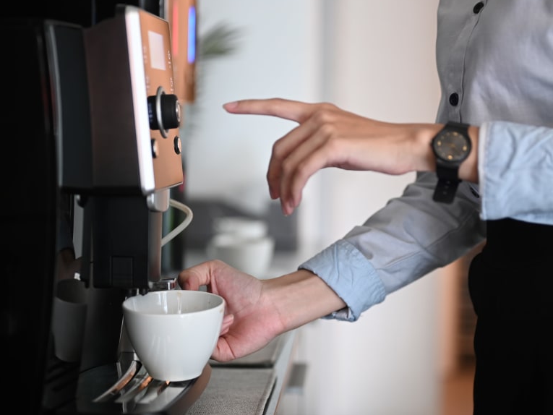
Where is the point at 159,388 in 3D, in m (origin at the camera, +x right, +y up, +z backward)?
(-0.11, -0.18, -0.67)

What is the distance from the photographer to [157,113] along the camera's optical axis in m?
0.61

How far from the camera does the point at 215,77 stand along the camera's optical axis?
8.75 feet

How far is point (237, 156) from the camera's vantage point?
2666 mm

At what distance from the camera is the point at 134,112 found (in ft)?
1.97

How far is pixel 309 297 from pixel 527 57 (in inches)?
14.7

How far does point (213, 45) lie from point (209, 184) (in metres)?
0.54

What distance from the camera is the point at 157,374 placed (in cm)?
68

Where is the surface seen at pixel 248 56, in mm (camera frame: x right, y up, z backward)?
(-108, 576, -2654)

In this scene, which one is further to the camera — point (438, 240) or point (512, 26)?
point (438, 240)

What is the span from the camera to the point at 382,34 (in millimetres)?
2816

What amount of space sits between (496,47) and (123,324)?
510 mm

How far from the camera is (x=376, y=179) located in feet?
9.28

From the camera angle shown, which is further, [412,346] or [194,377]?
[412,346]

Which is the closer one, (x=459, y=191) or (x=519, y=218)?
(x=519, y=218)

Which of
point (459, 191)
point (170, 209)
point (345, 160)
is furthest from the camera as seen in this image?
point (170, 209)

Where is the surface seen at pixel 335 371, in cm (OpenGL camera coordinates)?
(24, -68, -285)

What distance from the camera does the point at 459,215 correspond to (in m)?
0.93

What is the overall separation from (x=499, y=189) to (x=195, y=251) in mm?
1840

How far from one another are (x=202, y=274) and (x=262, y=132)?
6.06ft

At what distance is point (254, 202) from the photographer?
263 cm

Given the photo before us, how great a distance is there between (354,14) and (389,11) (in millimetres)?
139

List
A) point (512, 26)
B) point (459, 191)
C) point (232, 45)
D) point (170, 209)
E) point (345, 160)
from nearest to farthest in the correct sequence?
point (345, 160)
point (512, 26)
point (459, 191)
point (170, 209)
point (232, 45)
